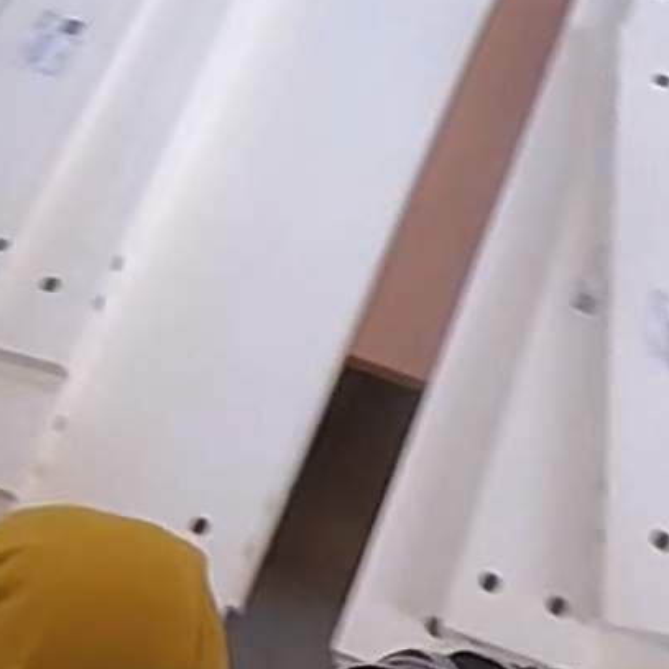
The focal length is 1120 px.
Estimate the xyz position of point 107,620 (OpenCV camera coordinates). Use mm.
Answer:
(-90, 113, 457)

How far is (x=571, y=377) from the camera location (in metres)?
0.70

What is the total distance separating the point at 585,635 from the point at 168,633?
0.28 metres

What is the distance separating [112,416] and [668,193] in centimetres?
40.3

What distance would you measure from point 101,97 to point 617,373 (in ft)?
1.32

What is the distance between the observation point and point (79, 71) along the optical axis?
0.79 metres

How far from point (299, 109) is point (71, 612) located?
477mm

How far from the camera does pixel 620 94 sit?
31.59 inches

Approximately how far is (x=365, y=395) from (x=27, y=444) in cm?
23.3

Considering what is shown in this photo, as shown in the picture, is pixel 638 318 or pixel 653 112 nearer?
pixel 638 318

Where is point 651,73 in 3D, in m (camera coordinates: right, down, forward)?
(0.234, -0.193, 0.808)

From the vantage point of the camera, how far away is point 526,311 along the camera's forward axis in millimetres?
735

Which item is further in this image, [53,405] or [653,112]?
[653,112]

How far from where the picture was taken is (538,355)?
0.72 meters

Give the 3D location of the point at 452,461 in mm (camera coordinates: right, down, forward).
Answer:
(73, 77, 691)

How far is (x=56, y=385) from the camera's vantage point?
719mm

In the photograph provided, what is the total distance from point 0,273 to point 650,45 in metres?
0.50

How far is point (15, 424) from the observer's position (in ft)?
2.34

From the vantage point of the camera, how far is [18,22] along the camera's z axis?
2.669 feet

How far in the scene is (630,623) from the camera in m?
0.64
